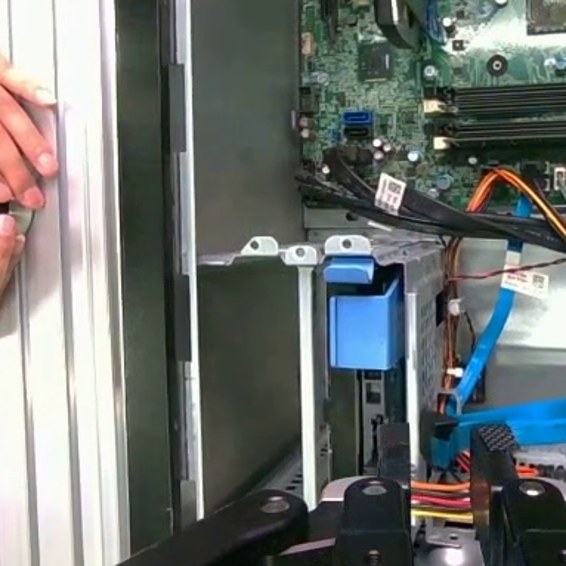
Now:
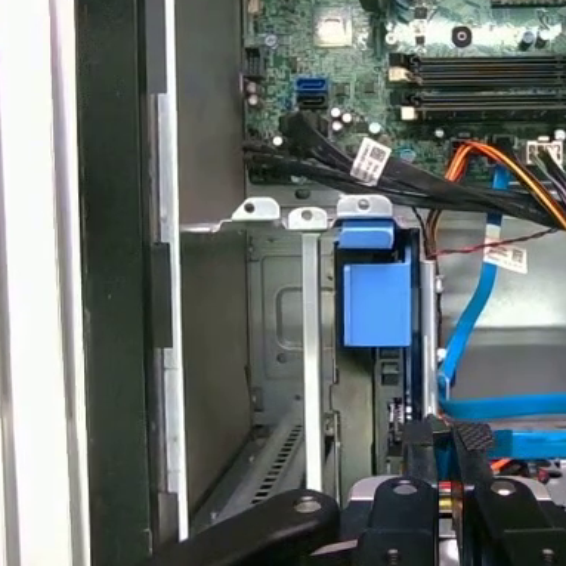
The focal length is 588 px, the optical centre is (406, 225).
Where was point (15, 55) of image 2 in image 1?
hidden
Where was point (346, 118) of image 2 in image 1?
[387, 148]
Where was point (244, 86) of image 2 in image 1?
[297, 121]
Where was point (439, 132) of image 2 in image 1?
[472, 159]
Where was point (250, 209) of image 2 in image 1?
[255, 246]
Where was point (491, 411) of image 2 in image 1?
hidden
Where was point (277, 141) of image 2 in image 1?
[325, 170]
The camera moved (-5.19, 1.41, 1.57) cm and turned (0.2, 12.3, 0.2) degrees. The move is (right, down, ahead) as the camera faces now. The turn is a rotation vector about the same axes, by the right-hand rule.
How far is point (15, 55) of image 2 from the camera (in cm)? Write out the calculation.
In image 1: hidden, so can't triangulate
Depth by eye ≈ 34.9 cm
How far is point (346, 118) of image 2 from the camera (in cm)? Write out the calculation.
In image 1: (387, 148)
Lens distortion: small
Without the rotation = (387, 148) rotated by (-0.2, -12.3, -0.2) degrees = (258, 148)
Shift in x = 258 - 346 = -88 px
Pixels from centre = 258 - 406 = -148 px
Depth = (focal length · move right - pixels from centre · move ahead) / shift = (588 · (-5.19) - (-148) · 1.57) / (-88) = (-3051.72 - (-232.36)) / (-88) = -2819.36 / (-88) = 32.0 cm
